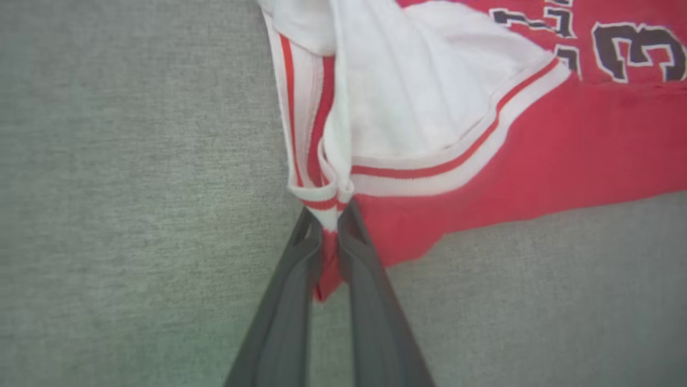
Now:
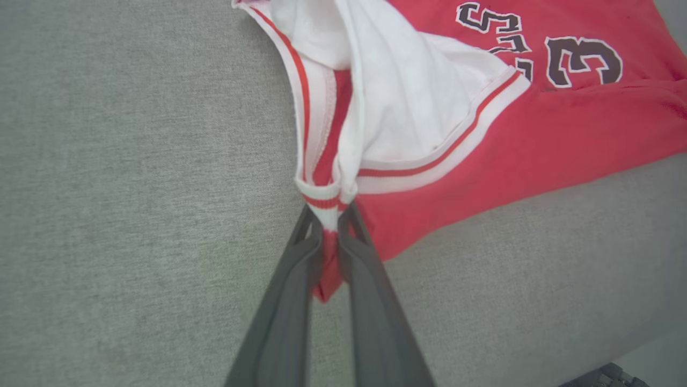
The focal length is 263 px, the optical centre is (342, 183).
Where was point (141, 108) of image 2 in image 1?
[82, 80]
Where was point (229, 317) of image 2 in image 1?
[188, 373]
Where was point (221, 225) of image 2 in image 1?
[181, 248]
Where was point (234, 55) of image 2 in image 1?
[213, 15]
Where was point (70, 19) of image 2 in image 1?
out of view
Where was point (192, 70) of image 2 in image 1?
[154, 31]
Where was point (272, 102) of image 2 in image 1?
[260, 81]
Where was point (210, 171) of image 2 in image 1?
[169, 171]
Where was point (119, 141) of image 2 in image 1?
[50, 124]
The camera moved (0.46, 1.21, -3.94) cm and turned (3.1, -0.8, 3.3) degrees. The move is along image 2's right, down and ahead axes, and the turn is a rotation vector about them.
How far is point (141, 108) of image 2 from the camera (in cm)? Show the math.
Match in image 1: (82, 80)
Lens distortion: too large to triangulate
Depth by eye ≈ 15.3 cm
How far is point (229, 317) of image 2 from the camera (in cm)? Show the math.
Match in image 1: (188, 373)
Lens distortion: too large to triangulate
Depth by eye ≈ 13.3 cm
